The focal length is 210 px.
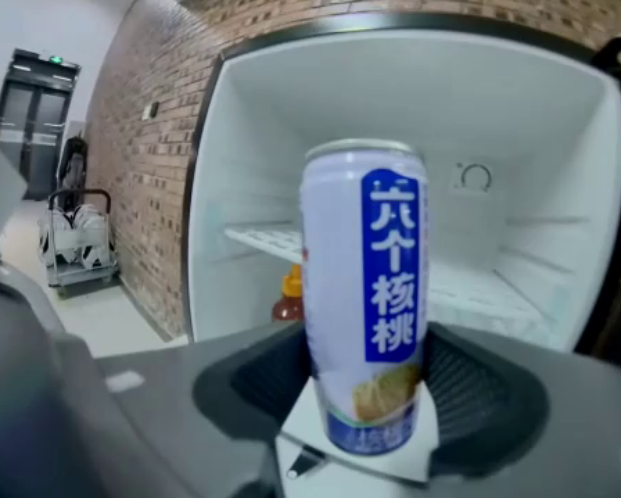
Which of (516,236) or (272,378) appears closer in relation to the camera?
(272,378)

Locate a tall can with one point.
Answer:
[368,279]

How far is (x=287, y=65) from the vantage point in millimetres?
171

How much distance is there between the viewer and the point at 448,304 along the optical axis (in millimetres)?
145

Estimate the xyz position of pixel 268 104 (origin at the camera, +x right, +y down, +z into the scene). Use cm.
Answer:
(-6.8, -19.5, 25.6)

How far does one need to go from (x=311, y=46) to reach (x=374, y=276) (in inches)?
7.79

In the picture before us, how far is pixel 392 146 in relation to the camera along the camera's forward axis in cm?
5.9

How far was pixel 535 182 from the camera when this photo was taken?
136 mm

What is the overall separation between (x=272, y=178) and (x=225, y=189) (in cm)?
8.3

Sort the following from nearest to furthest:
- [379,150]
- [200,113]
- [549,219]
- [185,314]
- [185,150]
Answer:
[379,150]
[549,219]
[200,113]
[185,314]
[185,150]

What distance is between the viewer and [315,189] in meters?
0.07

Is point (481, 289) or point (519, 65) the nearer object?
point (519, 65)

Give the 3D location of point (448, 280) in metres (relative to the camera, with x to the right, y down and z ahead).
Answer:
(0.147, 0.039, 0.195)

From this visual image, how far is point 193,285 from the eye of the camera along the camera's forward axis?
26.3 centimetres

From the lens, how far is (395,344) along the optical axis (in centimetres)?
6.6

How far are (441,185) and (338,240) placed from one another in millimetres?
292

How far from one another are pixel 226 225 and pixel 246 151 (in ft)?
0.32

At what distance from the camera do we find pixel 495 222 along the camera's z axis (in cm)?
22.9
